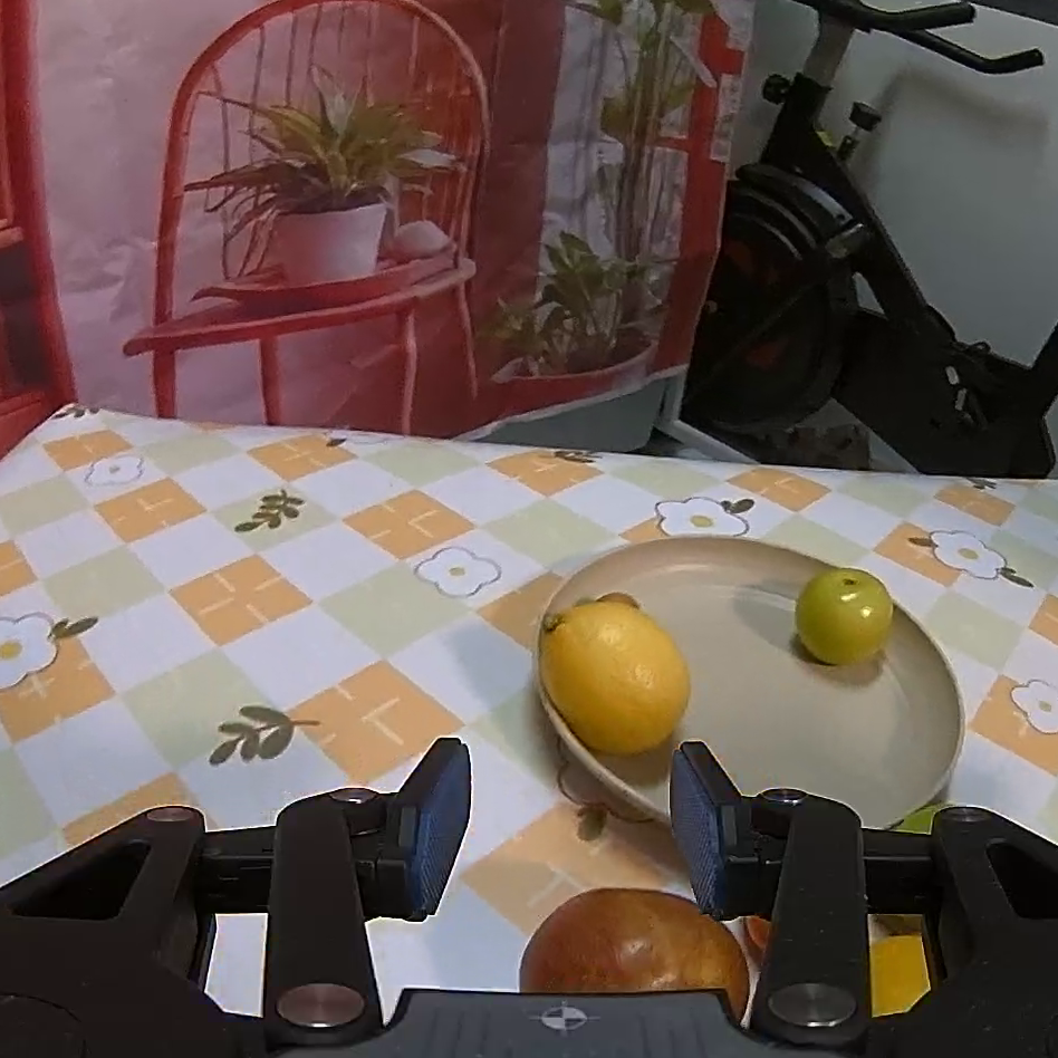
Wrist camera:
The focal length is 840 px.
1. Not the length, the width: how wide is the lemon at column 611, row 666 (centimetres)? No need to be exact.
Roughly 5 cm.
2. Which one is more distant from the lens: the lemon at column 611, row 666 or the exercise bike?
The exercise bike, by depth.
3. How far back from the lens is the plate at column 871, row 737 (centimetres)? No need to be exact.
Estimated at 36 cm.
